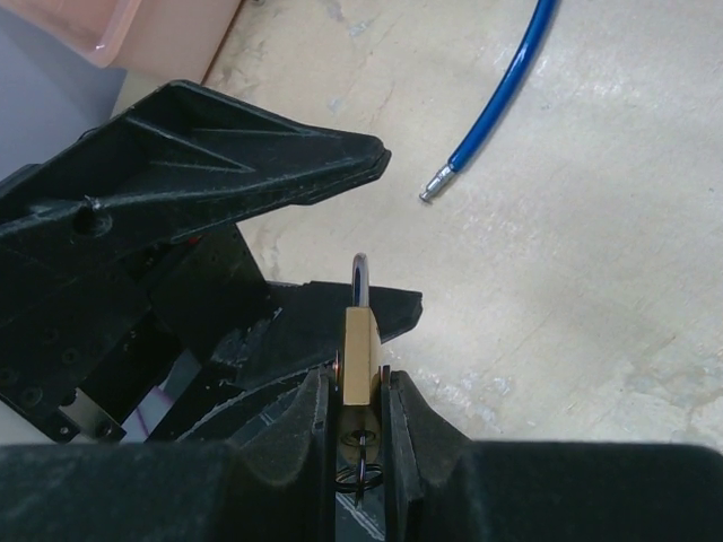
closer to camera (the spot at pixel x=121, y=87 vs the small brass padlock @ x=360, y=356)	small brass padlock @ x=360, y=356
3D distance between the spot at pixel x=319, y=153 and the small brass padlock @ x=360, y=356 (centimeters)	6.0
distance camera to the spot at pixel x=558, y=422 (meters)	0.320
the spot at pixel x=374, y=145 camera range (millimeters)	142
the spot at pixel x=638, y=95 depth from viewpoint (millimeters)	312
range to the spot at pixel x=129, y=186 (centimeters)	15.1
